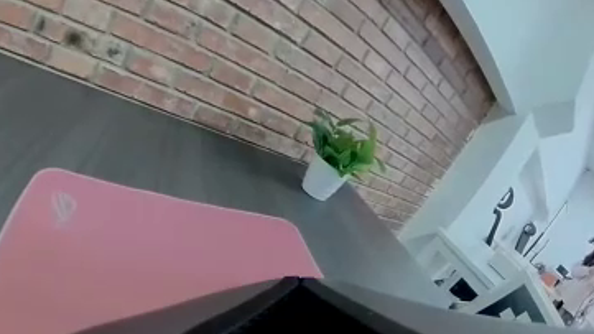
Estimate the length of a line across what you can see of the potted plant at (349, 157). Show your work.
Actual span: about 15.2 cm
Edges: (316, 154), (380, 161)
Span in pixels = sqrt((380 - 316)^2 + (161 - 154)^2) = 64 px
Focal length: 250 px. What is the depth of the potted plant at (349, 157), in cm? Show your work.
Depth = focal length * actual span / span in pixels = 250 * 15.2 / 64 = 59.4 cm
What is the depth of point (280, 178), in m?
0.605
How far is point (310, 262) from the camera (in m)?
0.380
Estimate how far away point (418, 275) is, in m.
0.537
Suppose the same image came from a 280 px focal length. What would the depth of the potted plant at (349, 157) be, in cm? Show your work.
Depth = focal length * actual span / span in pixels = 280 * 15.2 / 64 = 66.5 cm
